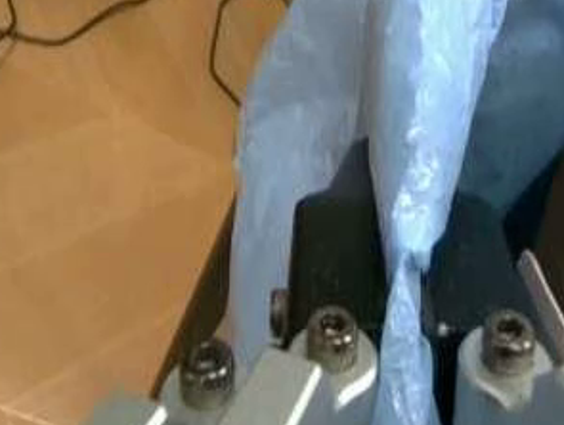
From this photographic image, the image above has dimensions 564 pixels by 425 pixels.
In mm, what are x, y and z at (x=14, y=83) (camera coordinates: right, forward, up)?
(-405, 969, 147)

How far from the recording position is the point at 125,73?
104.8 centimetres

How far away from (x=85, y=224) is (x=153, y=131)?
17.1 cm

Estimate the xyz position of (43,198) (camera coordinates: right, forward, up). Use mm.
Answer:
(-337, 907, 15)

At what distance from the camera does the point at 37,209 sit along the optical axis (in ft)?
2.940

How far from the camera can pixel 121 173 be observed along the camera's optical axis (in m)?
0.965

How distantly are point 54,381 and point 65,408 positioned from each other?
31 millimetres

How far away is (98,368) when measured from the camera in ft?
2.731

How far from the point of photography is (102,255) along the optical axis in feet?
2.952

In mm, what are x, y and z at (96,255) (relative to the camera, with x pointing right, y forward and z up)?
(-259, 897, -46)

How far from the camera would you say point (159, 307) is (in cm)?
89.3

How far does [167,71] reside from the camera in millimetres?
1078

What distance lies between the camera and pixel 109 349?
846mm

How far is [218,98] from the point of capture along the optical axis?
42.98 inches
